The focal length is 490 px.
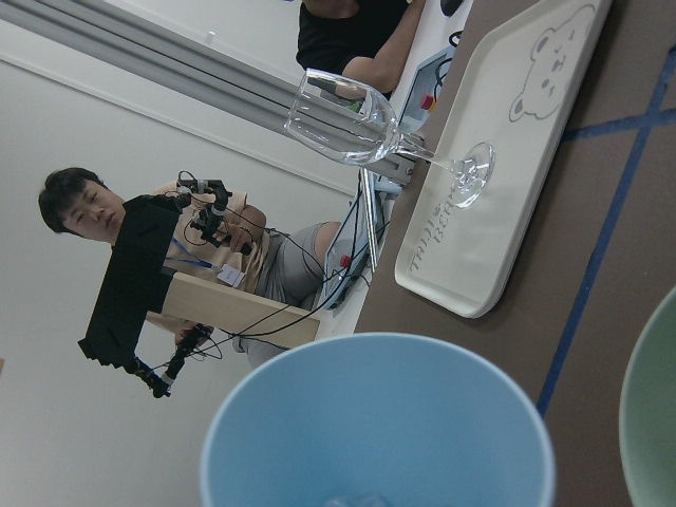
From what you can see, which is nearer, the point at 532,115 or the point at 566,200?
the point at 566,200

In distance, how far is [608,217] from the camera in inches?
12.30

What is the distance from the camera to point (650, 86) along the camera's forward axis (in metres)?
0.32

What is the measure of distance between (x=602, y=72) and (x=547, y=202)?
0.10 m

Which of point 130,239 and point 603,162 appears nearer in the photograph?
point 603,162

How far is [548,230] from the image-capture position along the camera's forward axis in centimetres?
36.4

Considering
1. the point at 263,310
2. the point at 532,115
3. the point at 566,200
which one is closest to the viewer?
the point at 566,200

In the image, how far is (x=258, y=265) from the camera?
64.71 inches

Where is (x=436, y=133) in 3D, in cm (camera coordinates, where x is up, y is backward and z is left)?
(15.6, -62.4, -12.5)

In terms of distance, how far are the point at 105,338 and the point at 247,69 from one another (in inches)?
33.18

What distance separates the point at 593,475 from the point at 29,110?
259.7 cm

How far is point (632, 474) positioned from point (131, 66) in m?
0.62

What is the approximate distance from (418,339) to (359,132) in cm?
28.9

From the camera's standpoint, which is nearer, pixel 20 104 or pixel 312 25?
pixel 312 25

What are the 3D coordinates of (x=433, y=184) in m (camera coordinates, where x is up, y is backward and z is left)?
(0.085, -0.578, -0.112)

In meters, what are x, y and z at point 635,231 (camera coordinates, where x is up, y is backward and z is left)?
(0.014, -0.289, -0.175)

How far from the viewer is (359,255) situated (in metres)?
1.05

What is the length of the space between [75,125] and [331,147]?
7.302ft

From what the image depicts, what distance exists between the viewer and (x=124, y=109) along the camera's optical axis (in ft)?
7.55

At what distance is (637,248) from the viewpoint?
0.28 meters

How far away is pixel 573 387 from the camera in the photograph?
0.30m

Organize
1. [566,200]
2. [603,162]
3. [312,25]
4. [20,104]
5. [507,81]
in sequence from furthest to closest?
[20,104] → [312,25] → [507,81] → [566,200] → [603,162]

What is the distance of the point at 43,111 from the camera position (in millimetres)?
2222
